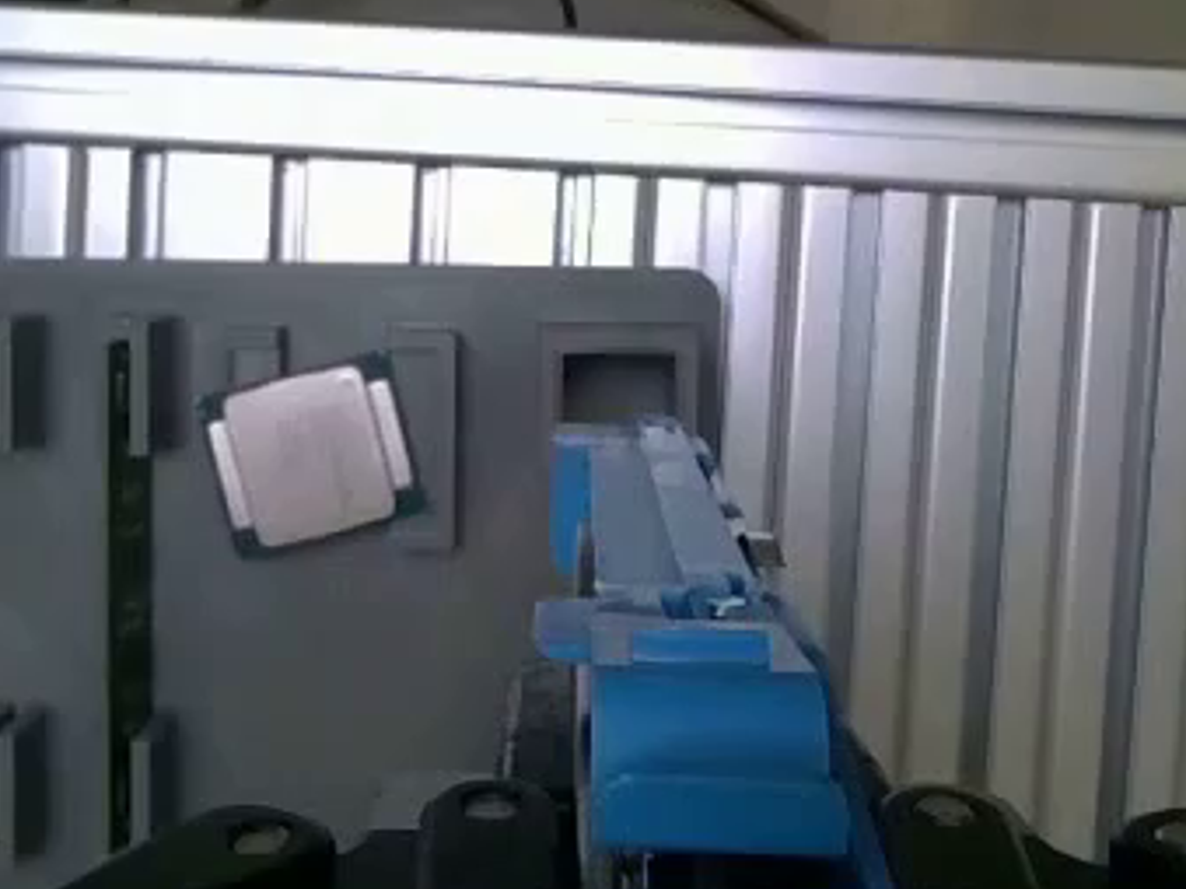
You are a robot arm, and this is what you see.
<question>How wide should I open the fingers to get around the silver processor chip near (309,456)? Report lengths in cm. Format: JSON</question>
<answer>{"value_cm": 5.0}</answer>
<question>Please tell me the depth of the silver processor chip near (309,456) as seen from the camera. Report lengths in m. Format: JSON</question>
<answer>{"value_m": 0.364}</answer>
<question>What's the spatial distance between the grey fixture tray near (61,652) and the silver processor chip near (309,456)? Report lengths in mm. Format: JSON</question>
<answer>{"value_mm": 88}</answer>
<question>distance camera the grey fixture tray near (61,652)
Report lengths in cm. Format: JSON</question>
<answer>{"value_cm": 37.2}</answer>
